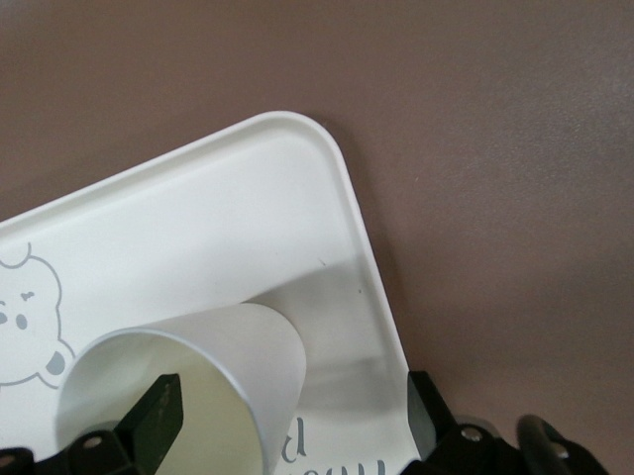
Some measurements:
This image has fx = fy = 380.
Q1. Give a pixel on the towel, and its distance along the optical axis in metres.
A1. Not found.

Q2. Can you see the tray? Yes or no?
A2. Yes.

